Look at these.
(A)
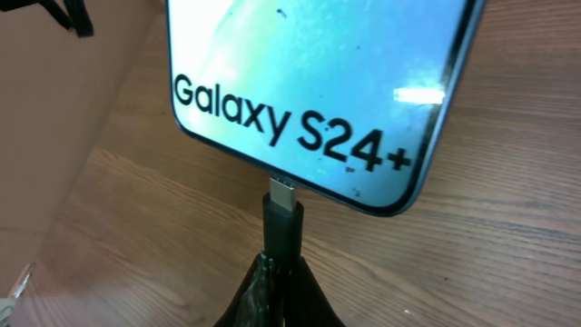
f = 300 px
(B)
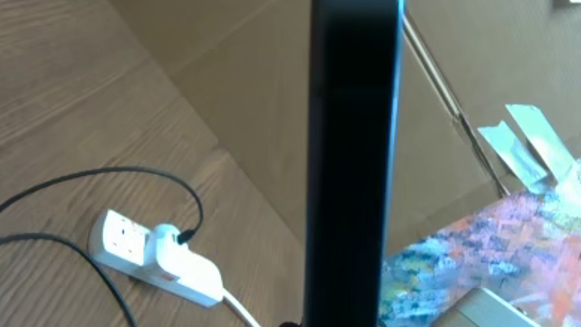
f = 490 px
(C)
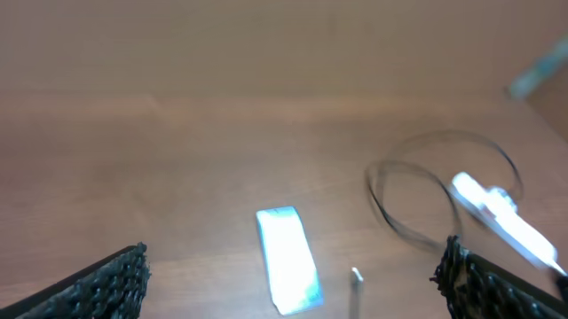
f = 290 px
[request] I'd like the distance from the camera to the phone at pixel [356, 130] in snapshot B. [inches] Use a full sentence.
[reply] The scene depth at the phone at pixel [356, 130] in snapshot B is 2.2 inches.
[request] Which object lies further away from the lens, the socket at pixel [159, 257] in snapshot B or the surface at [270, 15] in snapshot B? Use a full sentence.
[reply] Of the two, the socket at pixel [159, 257] in snapshot B and the surface at [270, 15] in snapshot B, the farther is the surface at [270, 15] in snapshot B.
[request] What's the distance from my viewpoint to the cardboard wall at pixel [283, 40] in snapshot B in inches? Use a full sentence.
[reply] The camera sees the cardboard wall at pixel [283, 40] in snapshot B at a depth of 36.4 inches.
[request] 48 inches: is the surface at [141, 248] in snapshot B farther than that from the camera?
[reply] no
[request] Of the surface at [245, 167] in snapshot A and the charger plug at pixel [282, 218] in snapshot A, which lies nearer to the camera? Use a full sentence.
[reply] From the camera's viewpoint, the closer of the surface at [245, 167] in snapshot A and the charger plug at pixel [282, 218] in snapshot A is the charger plug at pixel [282, 218] in snapshot A.
